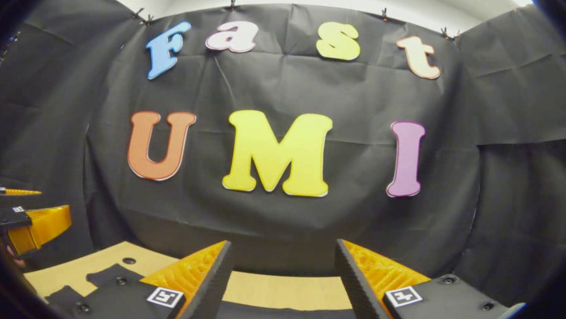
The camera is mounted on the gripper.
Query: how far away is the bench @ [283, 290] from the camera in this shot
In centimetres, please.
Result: 55.8 centimetres from the camera.
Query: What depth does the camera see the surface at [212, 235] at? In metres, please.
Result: Estimated at 0.643 metres.
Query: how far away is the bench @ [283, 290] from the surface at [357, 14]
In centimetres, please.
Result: About 142.3 centimetres apart.
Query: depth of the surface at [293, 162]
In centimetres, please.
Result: 67.2 centimetres.
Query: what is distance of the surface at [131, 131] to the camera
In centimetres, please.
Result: Close to 64.6 centimetres.
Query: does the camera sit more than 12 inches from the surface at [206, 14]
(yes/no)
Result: Yes.
